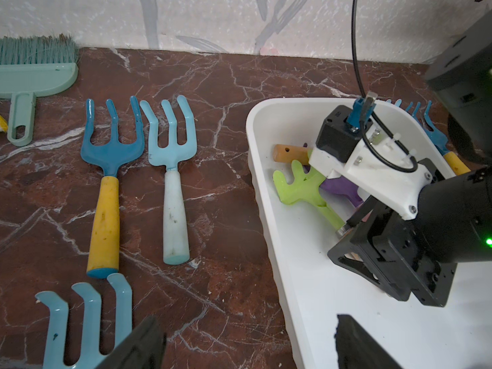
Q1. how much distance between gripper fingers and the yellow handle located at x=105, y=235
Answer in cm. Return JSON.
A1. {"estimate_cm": 18.3}

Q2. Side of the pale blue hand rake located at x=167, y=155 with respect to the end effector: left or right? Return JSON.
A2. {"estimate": "left"}

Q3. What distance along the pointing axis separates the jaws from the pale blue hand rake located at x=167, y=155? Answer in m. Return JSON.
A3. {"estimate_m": 0.217}

